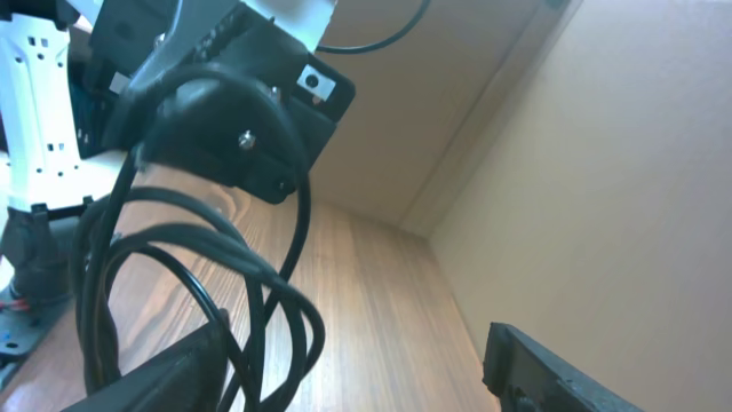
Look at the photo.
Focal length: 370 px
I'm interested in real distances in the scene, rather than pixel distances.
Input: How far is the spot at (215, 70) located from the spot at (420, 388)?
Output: Around 0.679 m.
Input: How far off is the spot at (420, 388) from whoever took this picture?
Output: Around 0.657 m.
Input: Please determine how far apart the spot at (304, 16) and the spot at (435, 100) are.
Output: Around 0.853 m.
